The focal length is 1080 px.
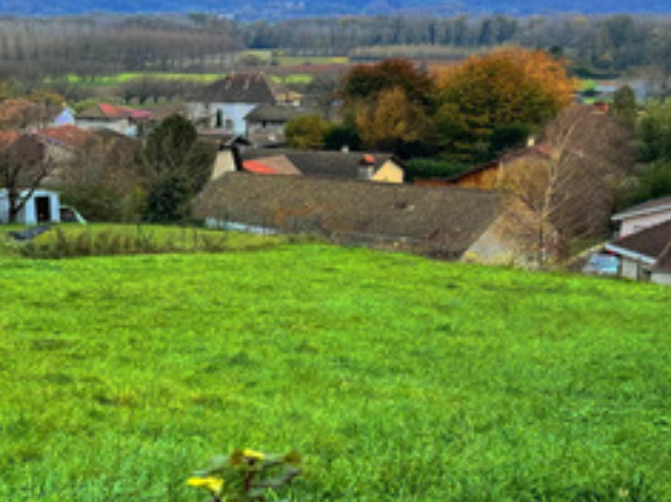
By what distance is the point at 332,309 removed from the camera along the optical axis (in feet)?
49.6

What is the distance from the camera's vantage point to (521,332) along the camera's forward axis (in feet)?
46.7

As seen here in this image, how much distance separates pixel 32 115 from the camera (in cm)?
6873

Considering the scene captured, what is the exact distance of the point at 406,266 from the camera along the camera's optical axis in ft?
76.2

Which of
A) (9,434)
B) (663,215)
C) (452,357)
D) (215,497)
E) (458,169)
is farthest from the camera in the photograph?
(458,169)

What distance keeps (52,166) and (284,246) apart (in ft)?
85.2

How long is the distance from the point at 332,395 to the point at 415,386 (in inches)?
36.4

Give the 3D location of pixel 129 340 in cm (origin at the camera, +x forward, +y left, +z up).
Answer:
(1106, 211, -91)

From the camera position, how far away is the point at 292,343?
11.6m

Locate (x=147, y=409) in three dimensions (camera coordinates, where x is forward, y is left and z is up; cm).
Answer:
(742, 129, -109)

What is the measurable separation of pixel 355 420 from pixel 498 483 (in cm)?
169

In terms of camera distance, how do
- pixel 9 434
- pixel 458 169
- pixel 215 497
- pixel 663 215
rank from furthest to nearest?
pixel 458 169, pixel 663 215, pixel 9 434, pixel 215 497

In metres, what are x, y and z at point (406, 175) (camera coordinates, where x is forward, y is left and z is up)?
(64.31, -3.55, 4.06)

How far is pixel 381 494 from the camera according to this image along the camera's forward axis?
5483 millimetres

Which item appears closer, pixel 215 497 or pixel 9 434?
pixel 215 497

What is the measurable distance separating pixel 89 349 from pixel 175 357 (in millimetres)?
864

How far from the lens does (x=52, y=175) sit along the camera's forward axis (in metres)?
50.2

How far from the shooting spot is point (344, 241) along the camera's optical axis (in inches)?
1595

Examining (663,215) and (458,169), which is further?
(458,169)

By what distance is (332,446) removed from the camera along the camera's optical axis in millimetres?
6531

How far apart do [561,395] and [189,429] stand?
3.81 meters

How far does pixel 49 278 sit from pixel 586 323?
314 inches
